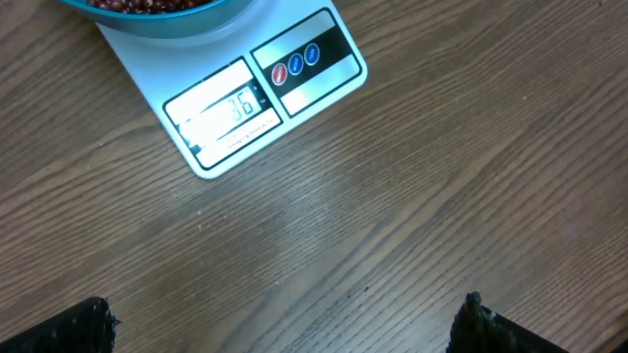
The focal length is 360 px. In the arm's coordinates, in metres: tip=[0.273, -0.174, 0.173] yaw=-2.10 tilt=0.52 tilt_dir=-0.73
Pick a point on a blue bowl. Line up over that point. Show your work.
Blue bowl: pixel (180, 24)
Where the gripper would land: (260, 247)
Error right in the image ≈ -0.049 m
Error up in the image ≈ 0.132 m
Image right, in the arm's axes = (cos(yaw), sin(yaw)) = (cos(-2.10), sin(-2.10)) = (-0.505, -0.863)
Image up, in the arm's axes = (-sin(yaw), cos(yaw)) = (0.863, -0.505)
Move = error right × image right + error up × image up = -0.049 × (-0.505, -0.863) + 0.132 × (0.863, -0.505) = (0.139, -0.024) m
Goal = tip + move = (0.273, -0.174) + (0.139, -0.024) = (0.412, -0.198) m
Distance to move = √(0.139² + (-0.024)²) = 0.141 m
Lined up before moving (within 0.02 m)? 0.141 ≥ 0.02, so no
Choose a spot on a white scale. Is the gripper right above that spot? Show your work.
White scale: pixel (234, 82)
Where the gripper would land: (260, 247)
Error right in the image ≈ -0.020 m
Error up in the image ≈ 0.120 m
Image right, in the arm's axes = (cos(yaw), sin(yaw)) = (cos(-2.10), sin(-2.10)) = (-0.505, -0.863)
Image up, in the arm's axes = (-sin(yaw), cos(yaw)) = (0.863, -0.505)
Move = error right × image right + error up × image up = -0.020 × (-0.505, -0.863) + 0.120 × (0.863, -0.505) = (0.114, -0.043) m
Goal = tip + move = (0.273, -0.174) + (0.114, -0.043) = (0.387, -0.217) m
Distance to move = √(0.114² + (-0.043)²) = 0.122 m
Lined up (within 0.02 m)? 0.122 ≥ 0.02, so no
